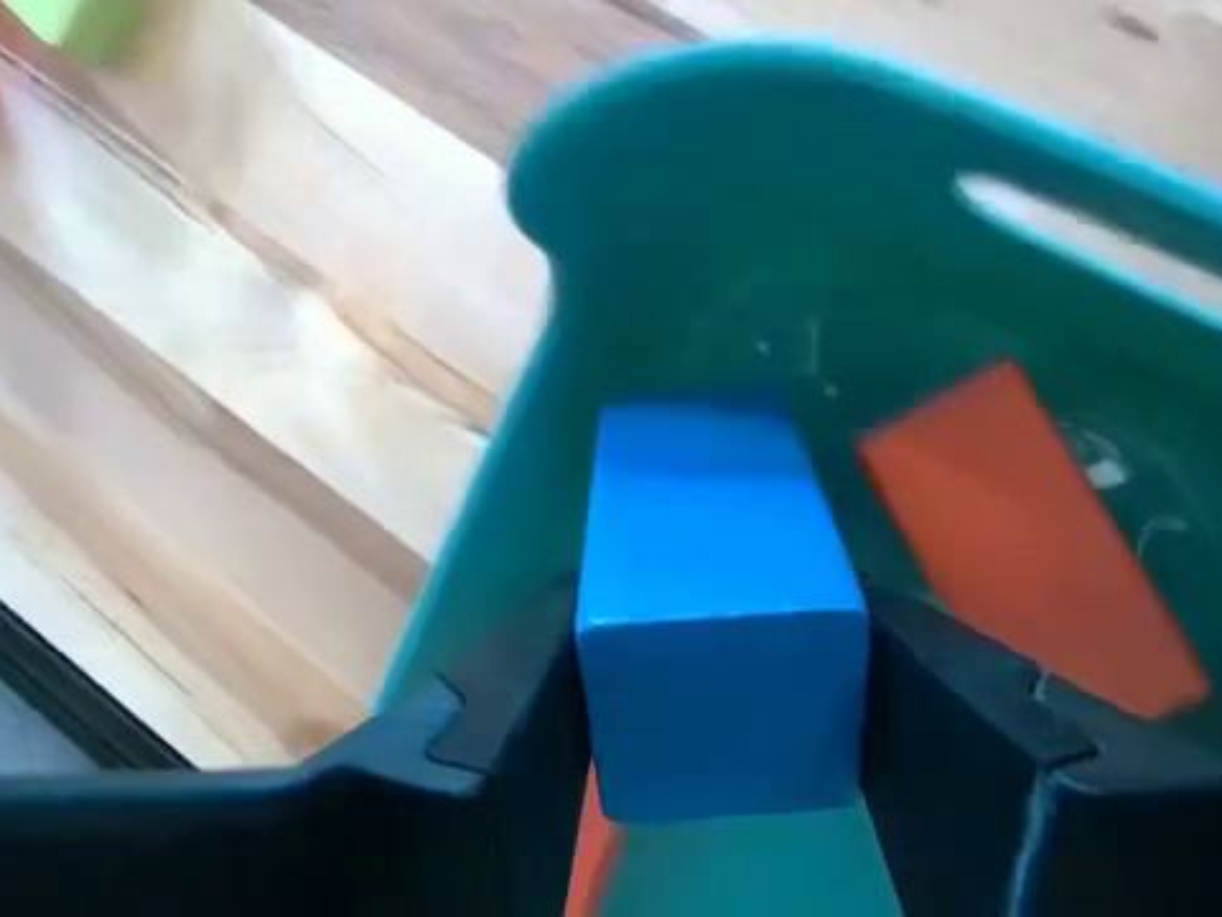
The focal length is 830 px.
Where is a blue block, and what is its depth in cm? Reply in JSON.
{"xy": [721, 607], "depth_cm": 8.3}
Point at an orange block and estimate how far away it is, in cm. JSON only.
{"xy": [1032, 571], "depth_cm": 12.8}
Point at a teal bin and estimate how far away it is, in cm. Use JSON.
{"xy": [790, 263], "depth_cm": 15.2}
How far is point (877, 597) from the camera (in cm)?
9.4
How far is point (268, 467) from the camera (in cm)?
21.0
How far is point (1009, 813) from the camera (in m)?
0.06
